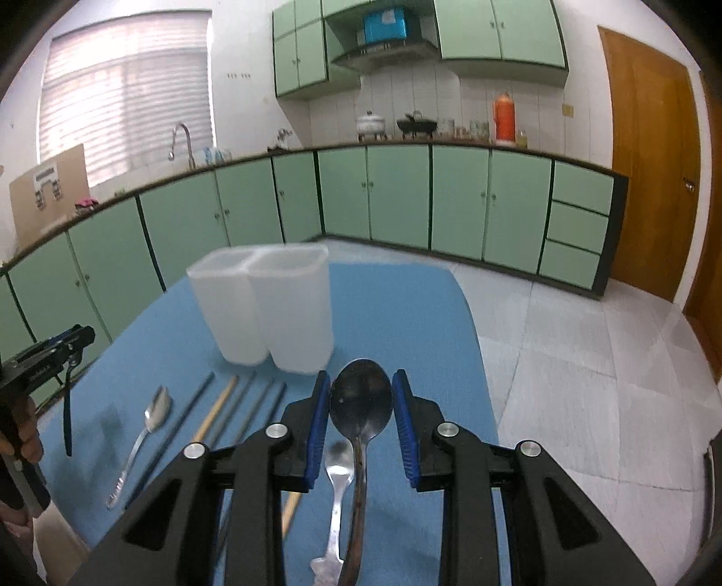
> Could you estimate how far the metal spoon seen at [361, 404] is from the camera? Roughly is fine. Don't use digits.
eleven centimetres
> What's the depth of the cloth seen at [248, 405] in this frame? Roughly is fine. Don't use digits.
twenty-six centimetres
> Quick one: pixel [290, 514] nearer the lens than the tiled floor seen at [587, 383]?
yes
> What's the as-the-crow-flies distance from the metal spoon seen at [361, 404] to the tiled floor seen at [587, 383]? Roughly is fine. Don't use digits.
one hundred fifteen centimetres
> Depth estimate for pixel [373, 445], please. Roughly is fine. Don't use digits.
twenty-two centimetres
